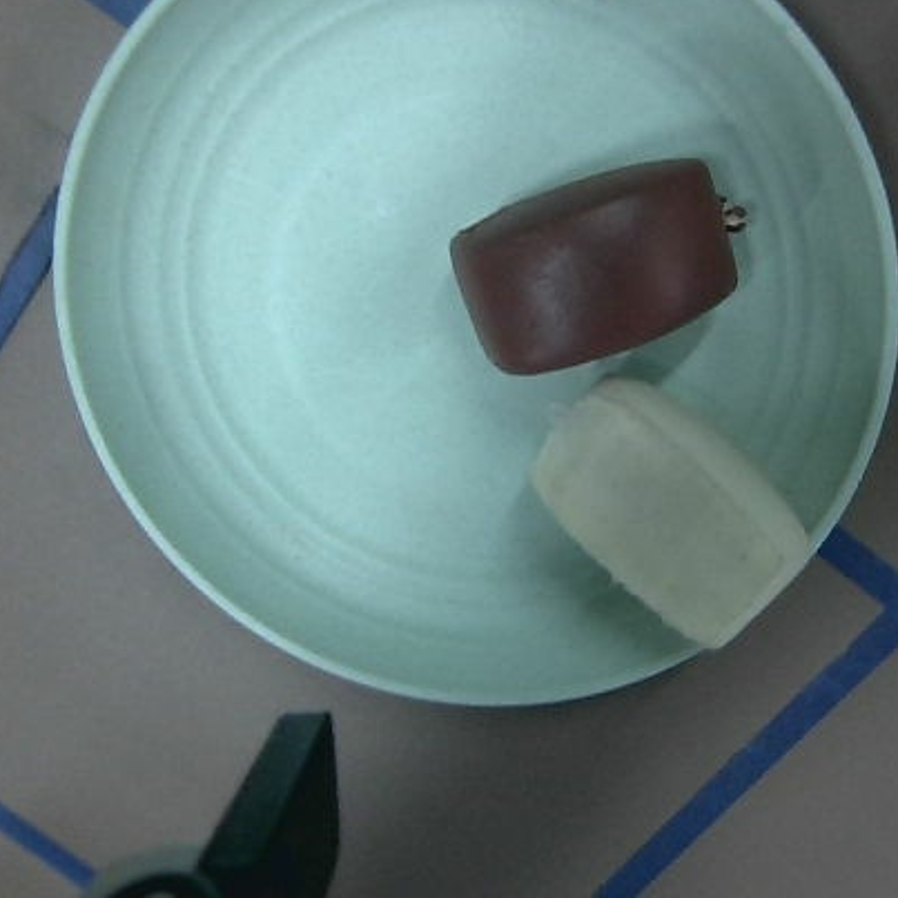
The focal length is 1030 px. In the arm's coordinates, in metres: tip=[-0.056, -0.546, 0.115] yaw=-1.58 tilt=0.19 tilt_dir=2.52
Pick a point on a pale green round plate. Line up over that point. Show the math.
Pale green round plate: pixel (241, 388)
Spot straight below the gripper: (651, 549)
Offset right in the image ≈ -0.107 m
Offset up in the image ≈ 0.023 m
Image right, in the arm's axes = (cos(yaw), sin(yaw)) = (cos(-1.58), sin(-1.58)) = (-0.009, -1.000)
Image up, in the arm's axes = (-sin(yaw), cos(yaw)) = (1.000, -0.009)
Move = offset right * image right + offset up * image up = -0.107 * (-0.009, -1.000) + 0.023 * (1.000, -0.009) = (0.024, 0.107) m
Goal = tip + move = (-0.056, -0.546) + (0.024, 0.107) = (-0.032, -0.439) m
Distance to move = sqrt(0.024^2 + 0.107^2) = 0.110 m
Lined up already (within 0.02 m)? 0.110 >= 0.02, so no
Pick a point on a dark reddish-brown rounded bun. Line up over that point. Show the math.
Dark reddish-brown rounded bun: pixel (596, 266)
Spot straight below the gripper: (651, 549)
Offset right in the image ≈ -0.013 m
Offset up in the image ≈ 0.062 m
Image right, in the arm's axes = (cos(yaw), sin(yaw)) = (cos(-1.58), sin(-1.58)) = (-0.009, -1.000)
Image up, in the arm's axes = (-sin(yaw), cos(yaw)) = (1.000, -0.009)
Move = offset right * image right + offset up * image up = -0.013 * (-0.009, -1.000) + 0.062 * (1.000, -0.009) = (0.062, 0.012) m
Goal = tip + move = (-0.056, -0.546) + (0.062, 0.012) = (0.006, -0.534) m
Distance to move = sqrt(0.062^2 + 0.012^2) = 0.063 m
Lined up already (within 0.02 m)? 0.063 >= 0.02, so no
